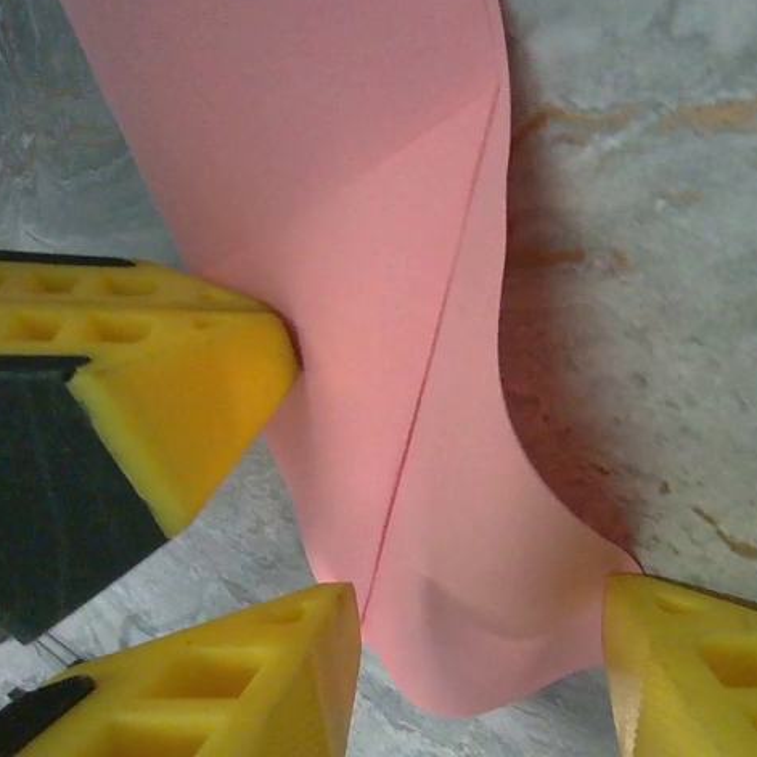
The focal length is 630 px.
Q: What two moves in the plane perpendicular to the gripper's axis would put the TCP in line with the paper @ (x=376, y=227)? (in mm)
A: left: 16 mm, then up: 50 mm
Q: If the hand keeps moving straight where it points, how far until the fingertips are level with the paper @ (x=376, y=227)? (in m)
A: 0.029 m
